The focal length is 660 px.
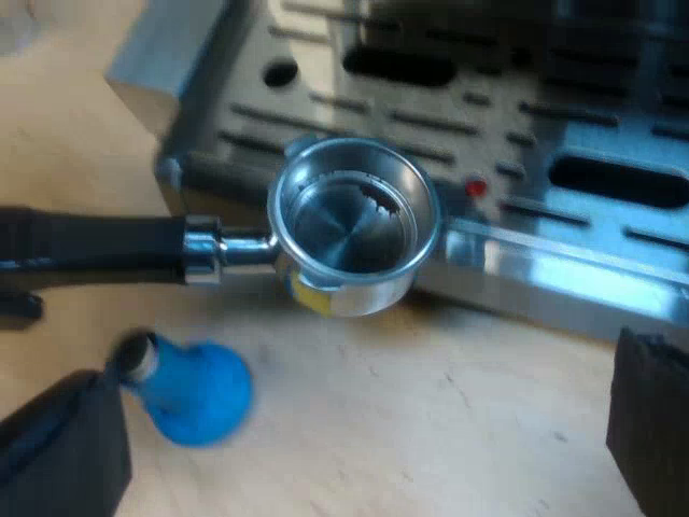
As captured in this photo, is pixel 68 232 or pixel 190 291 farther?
pixel 190 291

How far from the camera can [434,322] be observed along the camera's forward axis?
32.3cm

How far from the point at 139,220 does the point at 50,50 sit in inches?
11.68

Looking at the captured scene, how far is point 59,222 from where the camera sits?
245 mm

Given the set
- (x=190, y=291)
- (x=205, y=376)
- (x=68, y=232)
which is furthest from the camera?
(x=190, y=291)

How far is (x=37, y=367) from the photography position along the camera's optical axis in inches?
14.39

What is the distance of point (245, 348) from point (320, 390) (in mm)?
48

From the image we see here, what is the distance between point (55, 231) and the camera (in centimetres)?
24.4

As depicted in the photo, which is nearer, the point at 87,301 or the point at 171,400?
the point at 171,400

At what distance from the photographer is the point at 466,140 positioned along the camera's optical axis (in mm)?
288

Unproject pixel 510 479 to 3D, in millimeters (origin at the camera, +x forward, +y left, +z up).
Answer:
(285, -67, -90)

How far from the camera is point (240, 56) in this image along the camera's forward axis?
1.102 ft

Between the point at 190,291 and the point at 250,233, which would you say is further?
the point at 190,291

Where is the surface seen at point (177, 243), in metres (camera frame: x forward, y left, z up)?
(0.241, 0.065, 0.010)

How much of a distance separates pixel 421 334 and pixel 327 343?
0.048 metres

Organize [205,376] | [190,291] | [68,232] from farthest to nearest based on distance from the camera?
[190,291] > [205,376] > [68,232]

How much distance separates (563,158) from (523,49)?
0.060 m

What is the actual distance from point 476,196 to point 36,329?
261 millimetres

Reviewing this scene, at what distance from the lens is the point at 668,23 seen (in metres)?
0.286

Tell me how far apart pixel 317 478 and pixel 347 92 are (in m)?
0.182

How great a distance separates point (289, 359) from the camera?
1.094 feet

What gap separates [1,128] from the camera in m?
0.451

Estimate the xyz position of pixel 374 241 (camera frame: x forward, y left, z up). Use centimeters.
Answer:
(26.1, -0.8, 1.1)
